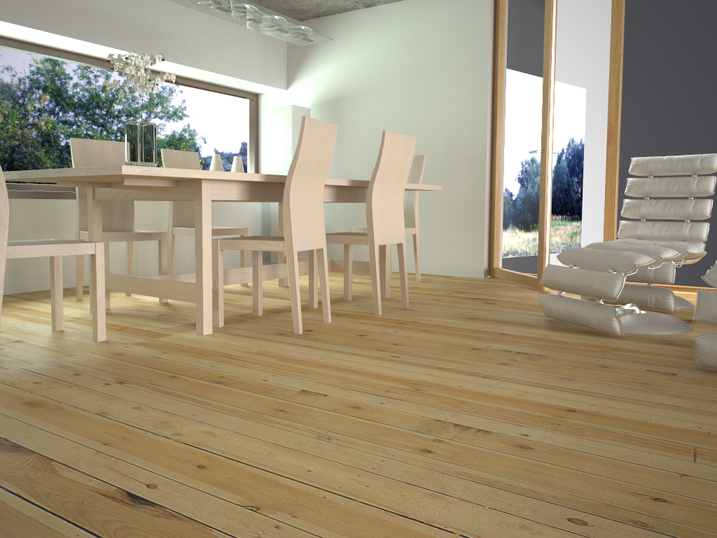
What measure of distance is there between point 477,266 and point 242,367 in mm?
3336

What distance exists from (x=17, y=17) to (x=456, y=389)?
12.7ft

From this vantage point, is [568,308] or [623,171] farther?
[623,171]

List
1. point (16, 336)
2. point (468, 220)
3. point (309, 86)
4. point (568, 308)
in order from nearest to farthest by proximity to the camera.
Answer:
point (16, 336) → point (568, 308) → point (468, 220) → point (309, 86)

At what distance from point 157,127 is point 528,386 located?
14.8 ft

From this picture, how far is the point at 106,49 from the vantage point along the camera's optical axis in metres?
4.74

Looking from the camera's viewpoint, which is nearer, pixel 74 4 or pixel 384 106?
pixel 74 4

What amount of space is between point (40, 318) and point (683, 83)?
450cm

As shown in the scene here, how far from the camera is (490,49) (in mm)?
5176

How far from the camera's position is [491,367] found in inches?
92.5

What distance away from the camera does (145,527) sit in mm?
1166

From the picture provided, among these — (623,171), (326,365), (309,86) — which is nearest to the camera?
(326,365)

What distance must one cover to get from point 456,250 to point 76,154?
3090 millimetres

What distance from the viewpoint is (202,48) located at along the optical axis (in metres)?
5.43

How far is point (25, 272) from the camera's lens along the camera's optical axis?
4232 mm

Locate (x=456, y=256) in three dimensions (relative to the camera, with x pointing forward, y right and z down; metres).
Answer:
(5.41, 0.86, 0.06)

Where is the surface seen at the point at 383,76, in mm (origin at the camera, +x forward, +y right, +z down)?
(5727, 229, -1608)

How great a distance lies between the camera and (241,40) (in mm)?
5808

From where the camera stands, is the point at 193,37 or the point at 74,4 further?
the point at 193,37

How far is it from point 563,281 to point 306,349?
4.57 feet

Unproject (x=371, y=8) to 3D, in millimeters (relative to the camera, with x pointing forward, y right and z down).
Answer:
(5760, 120, -2248)

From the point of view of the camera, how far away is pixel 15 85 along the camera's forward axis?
4.53 meters

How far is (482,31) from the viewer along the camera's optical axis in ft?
17.0
